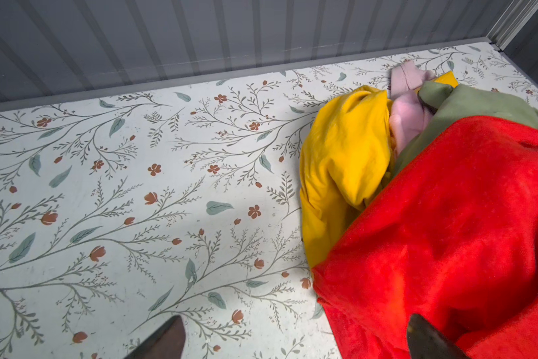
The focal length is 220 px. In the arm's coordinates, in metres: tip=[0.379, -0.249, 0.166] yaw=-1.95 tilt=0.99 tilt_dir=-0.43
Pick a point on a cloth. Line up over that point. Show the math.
Cloth: at (346, 161)
Where the gripper would land: (281, 333)
Gap right in the image ≈ 0.058 m
Gap up in the image ≈ 0.137 m
Image right, in the arm's axes = (cos(yaw), sin(yaw)) = (cos(-1.95), sin(-1.95)) = (-0.370, -0.929)
Image up, in the arm's axes = (-sin(yaw), cos(yaw)) = (0.929, -0.370)
Move = gap right × image right + gap up × image up = 0.058 × (-0.370, -0.929) + 0.137 × (0.929, -0.370) = (0.106, -0.105) m
New position = tip + move = (0.379, -0.249) + (0.106, -0.105) = (0.485, -0.354) m
Distance to move = √(0.106² + (-0.105)²) = 0.149 m
Lined up to begin with (within 0.02 m)? 0.149 ≥ 0.02, so no
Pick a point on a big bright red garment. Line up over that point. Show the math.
Big bright red garment: at (479, 245)
Where the gripper would land: (281, 333)
Gap right in the image ≈ 0.129 m
Gap up in the image ≈ 0.047 m
Image right, in the arm's axes = (cos(yaw), sin(yaw)) = (cos(-1.95), sin(-1.95)) = (-0.370, -0.929)
Image up, in the arm's axes = (-sin(yaw), cos(yaw)) = (0.929, -0.370)
Move = gap right × image right + gap up × image up = 0.129 × (-0.370, -0.929) + 0.047 × (0.929, -0.370) = (-0.004, -0.137) m
New position = tip + move = (0.379, -0.249) + (-0.004, -0.137) = (0.375, -0.386) m
Distance to move = √((-0.004)² + (-0.137)²) = 0.137 m
Lined up to begin with (within 0.02 m)? 0.137 ≥ 0.02, so no
